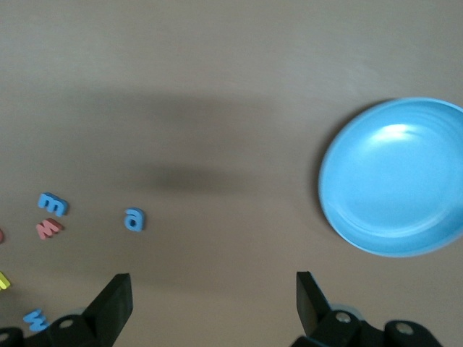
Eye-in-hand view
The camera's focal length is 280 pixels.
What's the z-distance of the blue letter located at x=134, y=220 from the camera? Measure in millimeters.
roughly 402mm
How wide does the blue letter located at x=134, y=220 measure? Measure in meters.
roughly 0.029m
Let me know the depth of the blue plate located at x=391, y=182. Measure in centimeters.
roughly 35.0cm
